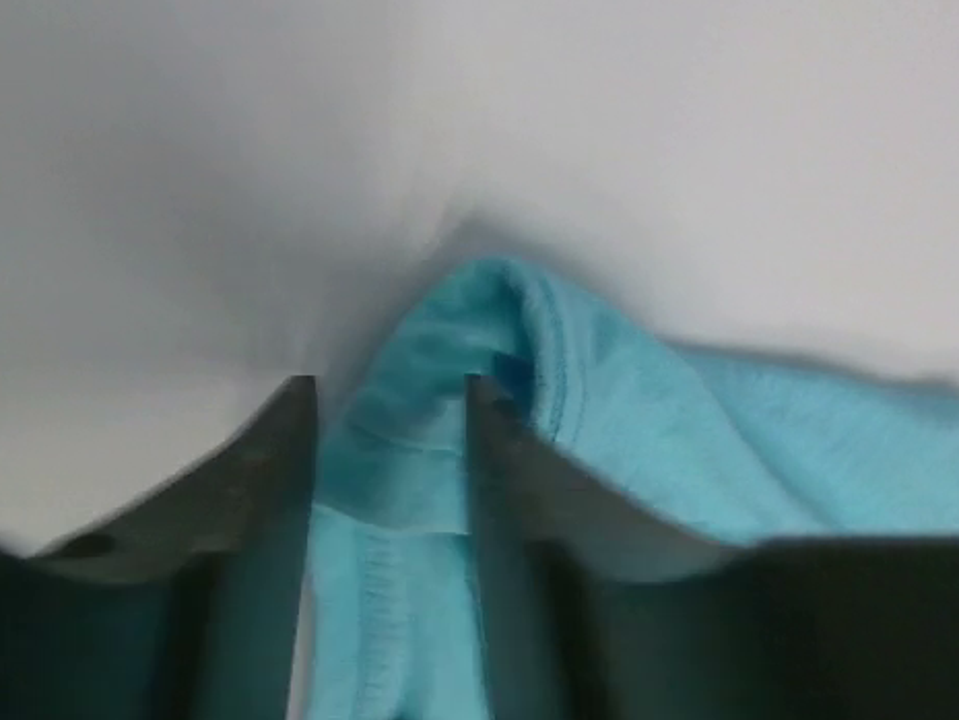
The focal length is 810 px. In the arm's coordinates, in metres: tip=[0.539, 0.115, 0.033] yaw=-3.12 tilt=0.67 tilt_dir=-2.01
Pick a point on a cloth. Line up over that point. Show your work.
Cloth: pixel (411, 417)
Where the gripper would land: (378, 385)
Error right in the picture ≈ 0.006 m
Error up in the picture ≈ -0.007 m
Picture right, in the arm's axes = (cos(yaw), sin(yaw)) = (cos(-3.12), sin(-3.12)) = (-1.000, -0.022)
Picture up, in the arm's axes = (-sin(yaw), cos(yaw)) = (0.022, -1.000)
Move = error right × picture right + error up × picture up = 0.006 × (-1.000, -0.022) + (-0.007) × (0.022, -1.000) = (-0.006, 0.007) m
Target = tip + move = (0.539, 0.115) + (-0.006, 0.007) = (0.533, 0.122) m
Distance to move = √((-0.006)² + 0.007²) = 0.009 m
Lined up to begin with (within 0.02 m)? 0.009 < 0.02, so yes
